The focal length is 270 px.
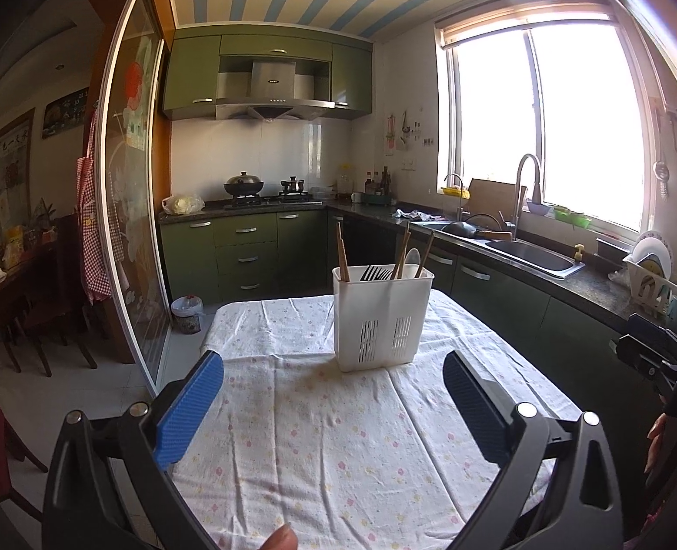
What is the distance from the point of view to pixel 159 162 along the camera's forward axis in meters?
1.598

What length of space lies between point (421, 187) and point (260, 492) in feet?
6.476

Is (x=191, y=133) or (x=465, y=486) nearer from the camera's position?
(x=465, y=486)

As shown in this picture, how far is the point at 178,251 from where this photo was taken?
166.3 cm

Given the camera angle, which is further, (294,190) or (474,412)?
(294,190)

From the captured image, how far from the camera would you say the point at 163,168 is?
1.690 metres

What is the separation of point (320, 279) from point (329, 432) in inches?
77.48

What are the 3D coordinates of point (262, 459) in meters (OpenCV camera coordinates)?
(-0.087, 0.213, 0.247)

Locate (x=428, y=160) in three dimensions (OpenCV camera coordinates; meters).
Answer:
(0.642, -0.817, 1.707)

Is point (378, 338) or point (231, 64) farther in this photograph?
point (231, 64)

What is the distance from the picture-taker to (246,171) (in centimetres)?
218.2

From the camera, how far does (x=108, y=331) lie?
1414 mm

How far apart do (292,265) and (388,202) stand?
3.022 feet

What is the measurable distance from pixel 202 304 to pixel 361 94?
2.216 meters

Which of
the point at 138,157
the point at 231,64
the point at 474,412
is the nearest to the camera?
the point at 474,412

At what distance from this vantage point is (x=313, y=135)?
2321 millimetres

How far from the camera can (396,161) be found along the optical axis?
201.3cm

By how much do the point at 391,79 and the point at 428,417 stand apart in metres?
2.402

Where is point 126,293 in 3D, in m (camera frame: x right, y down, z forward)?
(-0.971, 0.081, 0.945)

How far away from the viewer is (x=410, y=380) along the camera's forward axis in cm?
38.8

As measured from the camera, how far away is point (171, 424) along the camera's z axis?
63 millimetres

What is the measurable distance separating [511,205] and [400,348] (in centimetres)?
117.5

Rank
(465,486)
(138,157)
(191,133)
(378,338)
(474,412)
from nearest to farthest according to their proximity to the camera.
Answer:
(474,412) < (465,486) < (378,338) < (138,157) < (191,133)
